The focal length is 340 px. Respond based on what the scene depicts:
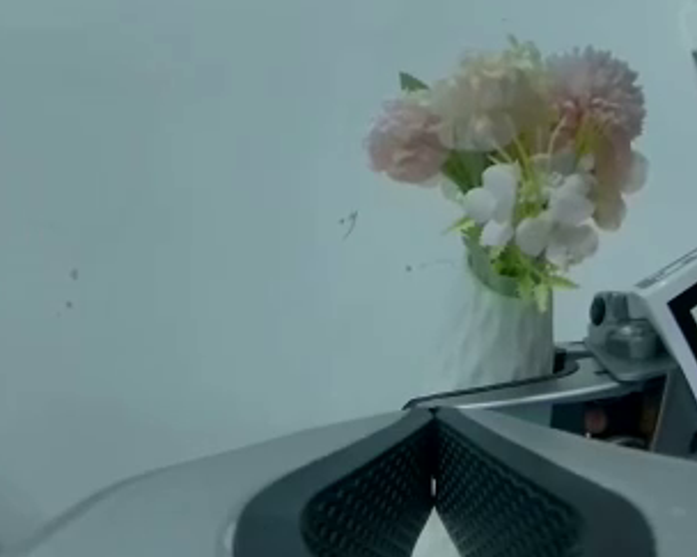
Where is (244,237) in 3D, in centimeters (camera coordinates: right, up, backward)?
(-7.9, 3.0, -26.5)

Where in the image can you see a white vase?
[505, 338]

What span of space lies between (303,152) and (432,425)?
22.2 cm

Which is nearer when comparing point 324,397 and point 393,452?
point 393,452

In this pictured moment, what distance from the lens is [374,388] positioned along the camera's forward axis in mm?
278

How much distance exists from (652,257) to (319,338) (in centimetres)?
35.7

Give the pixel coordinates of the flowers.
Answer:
(519, 150)

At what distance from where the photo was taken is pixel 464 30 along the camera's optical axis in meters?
0.253

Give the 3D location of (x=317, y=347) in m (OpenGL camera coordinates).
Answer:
(-0.025, -0.053, -0.274)

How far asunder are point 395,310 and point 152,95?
0.259 metres

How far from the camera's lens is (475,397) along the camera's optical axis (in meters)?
0.133

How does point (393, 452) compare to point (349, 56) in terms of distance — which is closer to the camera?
point (393, 452)

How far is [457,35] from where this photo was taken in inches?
9.99

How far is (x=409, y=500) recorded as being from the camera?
0.095m

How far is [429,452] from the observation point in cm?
9.9

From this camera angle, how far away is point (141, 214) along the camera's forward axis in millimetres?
261

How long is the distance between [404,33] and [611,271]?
0.306 metres

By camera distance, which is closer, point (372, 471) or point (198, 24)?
point (372, 471)

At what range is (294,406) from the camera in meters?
0.279
